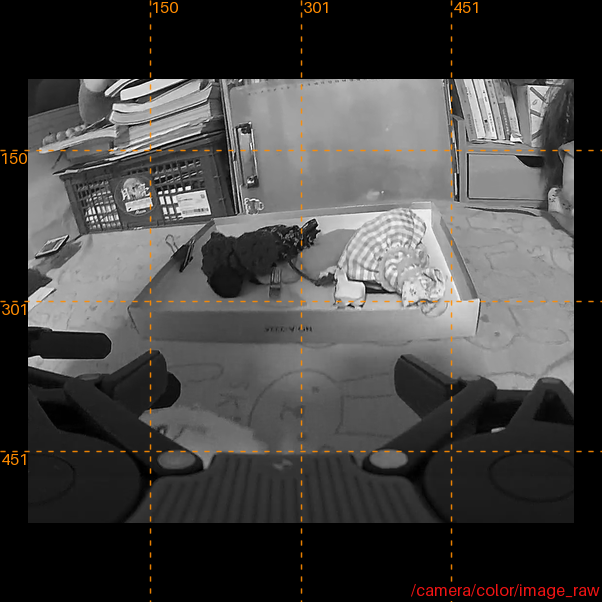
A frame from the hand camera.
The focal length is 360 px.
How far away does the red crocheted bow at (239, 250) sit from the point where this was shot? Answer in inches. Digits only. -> 13.8
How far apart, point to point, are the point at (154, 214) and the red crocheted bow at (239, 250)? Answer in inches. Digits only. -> 13.8
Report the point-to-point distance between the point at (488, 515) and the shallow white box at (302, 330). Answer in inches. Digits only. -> 9.4
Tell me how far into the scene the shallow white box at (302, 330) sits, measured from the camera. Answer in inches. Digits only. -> 11.0
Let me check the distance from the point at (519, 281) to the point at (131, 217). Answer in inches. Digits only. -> 25.2
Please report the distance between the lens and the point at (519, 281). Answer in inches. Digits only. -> 12.3
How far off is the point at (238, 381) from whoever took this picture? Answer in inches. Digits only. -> 10.4
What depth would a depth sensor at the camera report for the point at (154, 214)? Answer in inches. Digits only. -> 24.2
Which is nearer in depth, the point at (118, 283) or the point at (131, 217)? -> point at (118, 283)
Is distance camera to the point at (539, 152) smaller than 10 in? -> Nope.
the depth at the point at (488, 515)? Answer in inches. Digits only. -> 1.7
